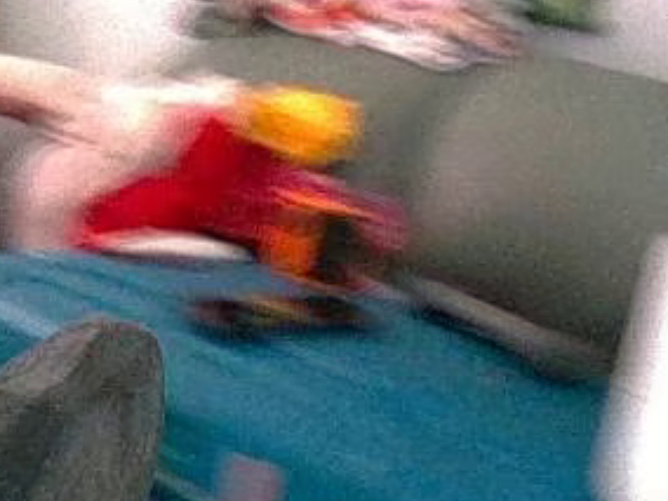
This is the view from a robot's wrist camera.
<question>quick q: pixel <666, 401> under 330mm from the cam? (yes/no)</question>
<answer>No.</answer>
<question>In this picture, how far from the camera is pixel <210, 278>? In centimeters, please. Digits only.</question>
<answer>92.6</answer>
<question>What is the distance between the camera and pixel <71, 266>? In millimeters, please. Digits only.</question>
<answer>911</answer>
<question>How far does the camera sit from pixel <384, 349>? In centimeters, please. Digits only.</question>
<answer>80.4</answer>
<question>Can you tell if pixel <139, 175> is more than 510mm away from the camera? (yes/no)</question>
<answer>Yes.</answer>
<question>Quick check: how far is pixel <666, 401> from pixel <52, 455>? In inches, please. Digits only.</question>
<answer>23.7</answer>
